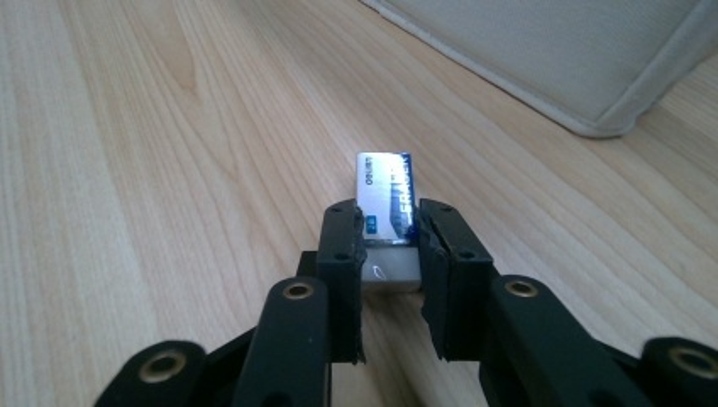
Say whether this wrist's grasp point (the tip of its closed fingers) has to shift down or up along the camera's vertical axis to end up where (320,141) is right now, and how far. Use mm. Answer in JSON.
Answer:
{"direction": "up", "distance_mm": 30}

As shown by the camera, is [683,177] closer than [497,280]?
No

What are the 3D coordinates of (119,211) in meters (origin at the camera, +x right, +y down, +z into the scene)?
(-0.081, 0.003, 0.125)

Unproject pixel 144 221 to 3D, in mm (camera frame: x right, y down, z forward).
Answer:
(-71, 6, 122)

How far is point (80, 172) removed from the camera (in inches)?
5.26

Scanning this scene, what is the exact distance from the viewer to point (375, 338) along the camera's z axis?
0.102 metres

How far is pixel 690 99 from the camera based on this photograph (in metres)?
0.145

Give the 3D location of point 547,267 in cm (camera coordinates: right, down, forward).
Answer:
(5.7, 1.9, 11.1)

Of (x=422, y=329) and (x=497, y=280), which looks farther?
(x=422, y=329)

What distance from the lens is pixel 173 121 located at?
14.5cm

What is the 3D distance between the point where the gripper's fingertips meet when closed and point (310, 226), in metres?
0.026

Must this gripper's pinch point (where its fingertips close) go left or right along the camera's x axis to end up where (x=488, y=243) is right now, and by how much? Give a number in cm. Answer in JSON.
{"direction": "right", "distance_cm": 3.2}

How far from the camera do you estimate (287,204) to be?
0.125 metres

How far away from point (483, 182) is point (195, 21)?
0.157 meters

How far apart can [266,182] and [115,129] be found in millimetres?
68

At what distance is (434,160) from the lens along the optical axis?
13.3 cm

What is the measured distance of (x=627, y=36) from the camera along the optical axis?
10.2 cm

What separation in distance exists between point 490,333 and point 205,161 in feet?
0.364

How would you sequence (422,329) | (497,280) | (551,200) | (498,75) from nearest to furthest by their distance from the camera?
(497,280)
(422,329)
(551,200)
(498,75)

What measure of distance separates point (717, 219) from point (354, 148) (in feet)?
0.397

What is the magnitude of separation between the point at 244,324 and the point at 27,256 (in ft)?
0.249

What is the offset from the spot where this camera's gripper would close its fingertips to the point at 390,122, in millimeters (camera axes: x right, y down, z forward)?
(3, -37, 30)

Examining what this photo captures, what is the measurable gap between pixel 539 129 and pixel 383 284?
95mm

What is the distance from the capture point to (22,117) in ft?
0.487

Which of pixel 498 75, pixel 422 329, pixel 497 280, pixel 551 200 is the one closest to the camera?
pixel 497 280

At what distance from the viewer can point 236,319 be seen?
0.346 ft
